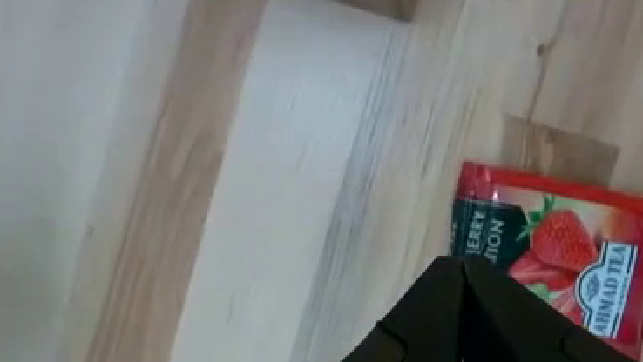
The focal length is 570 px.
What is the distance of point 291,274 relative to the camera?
0.208 m

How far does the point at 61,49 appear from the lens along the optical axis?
22.1 centimetres

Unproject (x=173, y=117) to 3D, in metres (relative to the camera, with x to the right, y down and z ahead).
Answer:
(-0.052, -0.023, 0.213)

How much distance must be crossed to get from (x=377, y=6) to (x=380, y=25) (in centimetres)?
1.7

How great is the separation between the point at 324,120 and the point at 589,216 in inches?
3.81

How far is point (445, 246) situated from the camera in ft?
0.638

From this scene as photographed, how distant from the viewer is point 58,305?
0.758 feet

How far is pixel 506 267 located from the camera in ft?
0.607

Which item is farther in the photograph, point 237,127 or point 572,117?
point 237,127

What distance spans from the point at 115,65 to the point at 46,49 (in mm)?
27

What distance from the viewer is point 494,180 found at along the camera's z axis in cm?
18.6

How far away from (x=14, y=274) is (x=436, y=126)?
0.169 meters

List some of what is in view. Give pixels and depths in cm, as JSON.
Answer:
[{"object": "strawberry sachet", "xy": [565, 253], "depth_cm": 18.0}]

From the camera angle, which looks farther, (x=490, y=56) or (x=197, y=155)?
(x=197, y=155)

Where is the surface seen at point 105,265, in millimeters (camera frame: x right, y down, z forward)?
(-79, 32, 225)

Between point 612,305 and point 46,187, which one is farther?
point 46,187

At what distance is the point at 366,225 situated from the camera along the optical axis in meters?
0.200

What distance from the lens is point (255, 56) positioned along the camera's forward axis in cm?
20.4
